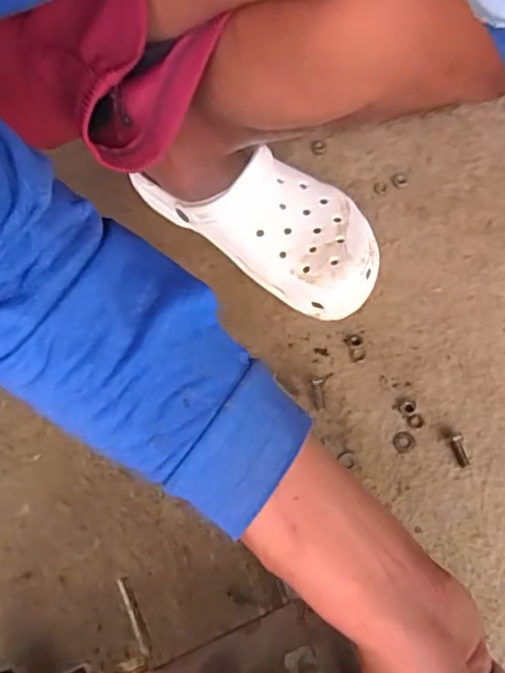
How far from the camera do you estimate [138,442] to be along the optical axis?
28.7cm

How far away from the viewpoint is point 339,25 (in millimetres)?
225

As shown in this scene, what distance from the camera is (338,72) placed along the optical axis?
0.244 metres

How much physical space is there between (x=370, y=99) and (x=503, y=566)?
36.5 cm

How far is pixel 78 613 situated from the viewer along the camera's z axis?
1.526ft

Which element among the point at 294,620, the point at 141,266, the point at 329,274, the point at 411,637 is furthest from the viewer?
the point at 329,274

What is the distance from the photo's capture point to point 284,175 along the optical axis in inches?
21.75

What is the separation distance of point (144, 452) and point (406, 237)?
0.384 m

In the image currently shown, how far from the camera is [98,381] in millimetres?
284

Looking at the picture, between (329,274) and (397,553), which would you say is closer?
(397,553)

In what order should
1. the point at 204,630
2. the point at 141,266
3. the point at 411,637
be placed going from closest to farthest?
the point at 411,637
the point at 141,266
the point at 204,630

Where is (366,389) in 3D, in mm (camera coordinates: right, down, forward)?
(102, 48, 515)

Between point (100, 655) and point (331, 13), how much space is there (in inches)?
17.78

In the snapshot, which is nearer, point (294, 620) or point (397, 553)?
point (397, 553)

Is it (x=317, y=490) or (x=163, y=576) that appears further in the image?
(x=163, y=576)

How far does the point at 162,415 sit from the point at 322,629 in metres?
0.193

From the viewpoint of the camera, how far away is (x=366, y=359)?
0.526m

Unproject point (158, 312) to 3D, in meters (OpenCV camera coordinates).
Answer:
(-0.045, -0.010, 0.294)

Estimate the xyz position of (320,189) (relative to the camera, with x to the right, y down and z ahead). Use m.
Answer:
(0.065, -0.135, 0.557)

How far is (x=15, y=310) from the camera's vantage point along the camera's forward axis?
0.917 feet

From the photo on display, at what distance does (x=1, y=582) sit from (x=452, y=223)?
1.674 ft

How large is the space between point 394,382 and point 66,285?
315 mm

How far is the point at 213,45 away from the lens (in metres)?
0.298
